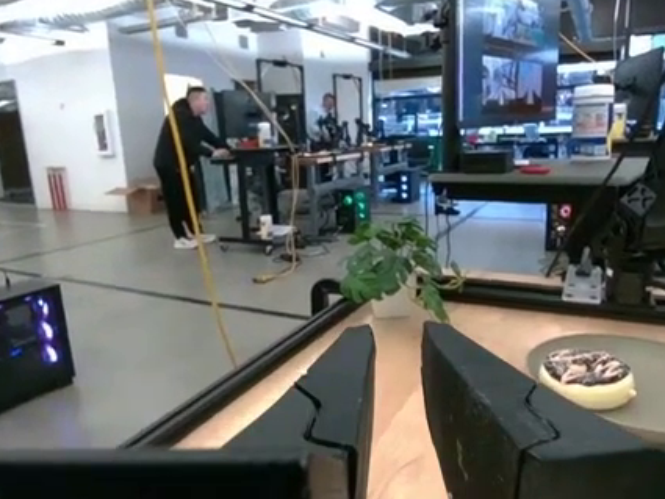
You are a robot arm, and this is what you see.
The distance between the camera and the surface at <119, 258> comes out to 459 cm.
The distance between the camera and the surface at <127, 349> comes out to 269 cm.
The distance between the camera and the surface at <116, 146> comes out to 590 cm.
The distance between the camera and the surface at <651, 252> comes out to 66 cm.
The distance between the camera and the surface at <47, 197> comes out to 615 cm.
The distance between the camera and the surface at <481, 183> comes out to 120 cm.
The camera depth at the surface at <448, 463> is 9 cm.
